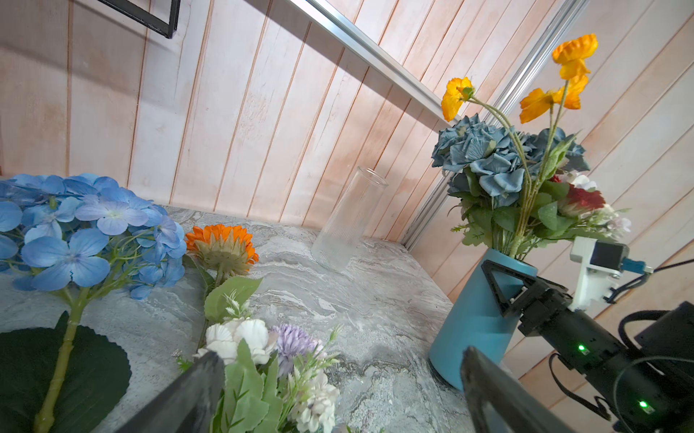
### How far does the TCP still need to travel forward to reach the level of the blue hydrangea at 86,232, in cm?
Roughly 10.4 cm ahead of the tips.

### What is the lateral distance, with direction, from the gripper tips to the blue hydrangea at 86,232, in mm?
That's 192 mm to the left.

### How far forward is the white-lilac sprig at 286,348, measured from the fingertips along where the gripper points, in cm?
Roughly 9.6 cm ahead of the tips.

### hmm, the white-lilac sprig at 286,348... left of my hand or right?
Pretty sure it's left.

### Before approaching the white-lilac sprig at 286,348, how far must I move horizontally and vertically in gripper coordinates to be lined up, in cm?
It's 4.9 cm to the left and 11.6 cm down in the gripper's frame.

